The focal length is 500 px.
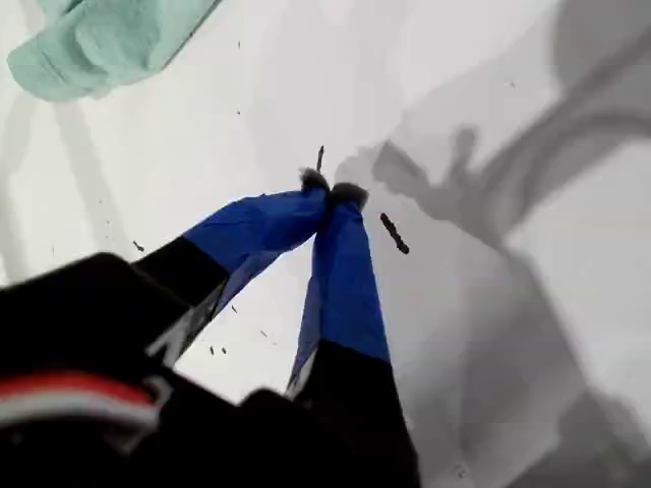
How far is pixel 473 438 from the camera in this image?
0.169 metres

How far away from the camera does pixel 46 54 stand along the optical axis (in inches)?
10.60

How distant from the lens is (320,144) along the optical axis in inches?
7.33

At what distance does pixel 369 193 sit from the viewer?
0.582 ft

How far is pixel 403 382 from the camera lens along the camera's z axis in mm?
184

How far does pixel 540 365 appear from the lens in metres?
0.151

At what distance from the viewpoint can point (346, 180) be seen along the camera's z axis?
0.597ft
